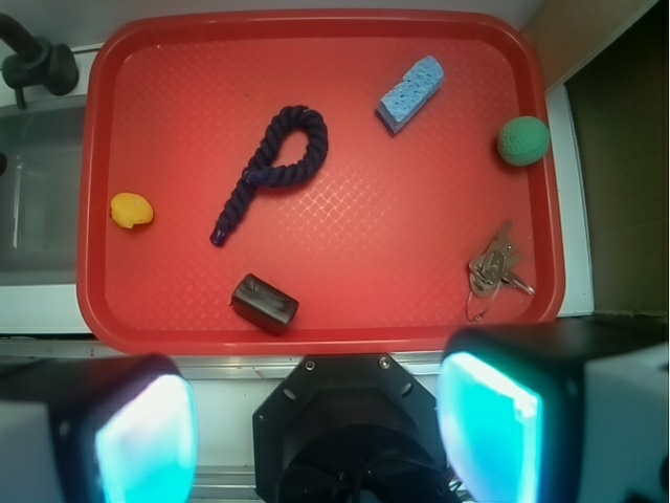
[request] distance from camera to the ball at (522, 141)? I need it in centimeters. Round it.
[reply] It's 27 cm away.
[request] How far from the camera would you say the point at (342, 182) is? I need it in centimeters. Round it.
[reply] Around 30 cm.
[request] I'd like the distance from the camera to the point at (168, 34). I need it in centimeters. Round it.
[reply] About 30 cm from the camera.
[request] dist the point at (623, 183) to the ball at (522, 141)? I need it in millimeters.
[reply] Close to 91 mm.
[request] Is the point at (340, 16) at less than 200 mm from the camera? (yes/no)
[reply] No
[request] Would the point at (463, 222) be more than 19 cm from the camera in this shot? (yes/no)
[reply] Yes
